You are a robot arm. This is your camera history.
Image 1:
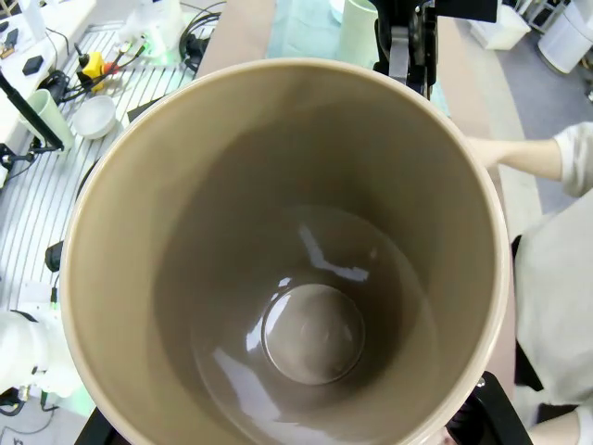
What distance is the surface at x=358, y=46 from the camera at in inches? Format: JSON {"result_in": 20.7}
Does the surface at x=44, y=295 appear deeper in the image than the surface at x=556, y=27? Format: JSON {"result": false}
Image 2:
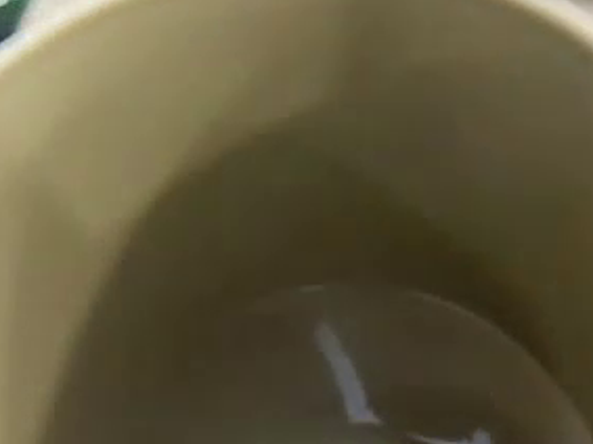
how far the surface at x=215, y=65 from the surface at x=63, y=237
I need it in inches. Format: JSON {"result_in": 1.3}
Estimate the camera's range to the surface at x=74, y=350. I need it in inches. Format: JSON {"result_in": 4.7}
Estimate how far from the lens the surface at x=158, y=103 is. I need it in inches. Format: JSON {"result_in": 4.2}
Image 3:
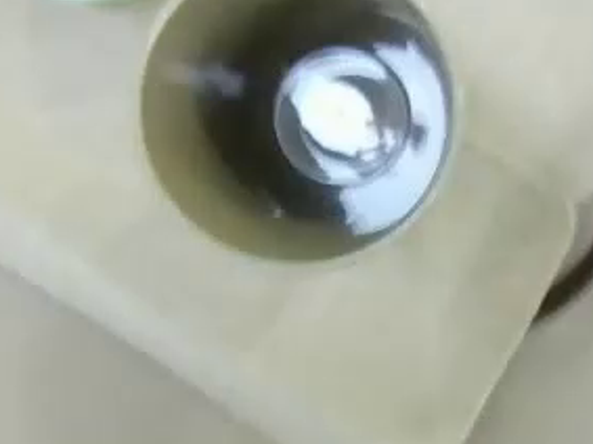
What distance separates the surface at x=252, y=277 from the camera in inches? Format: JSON {"result_in": 14.0}
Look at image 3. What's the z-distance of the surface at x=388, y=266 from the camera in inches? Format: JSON {"result_in": 13.7}
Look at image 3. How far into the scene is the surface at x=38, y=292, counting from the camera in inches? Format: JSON {"result_in": 15.4}
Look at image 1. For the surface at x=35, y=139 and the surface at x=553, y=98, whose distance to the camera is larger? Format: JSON {"result": "surface at x=553, y=98"}
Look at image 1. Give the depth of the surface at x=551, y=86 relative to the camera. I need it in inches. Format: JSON {"result_in": 78.6}
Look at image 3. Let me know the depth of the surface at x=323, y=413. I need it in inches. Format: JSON {"result_in": 14.0}
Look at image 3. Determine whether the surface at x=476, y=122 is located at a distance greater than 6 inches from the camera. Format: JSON {"result": true}
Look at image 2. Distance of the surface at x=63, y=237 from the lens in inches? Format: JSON {"result_in": 4.4}
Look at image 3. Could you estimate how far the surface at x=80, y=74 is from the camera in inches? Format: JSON {"result_in": 14.0}
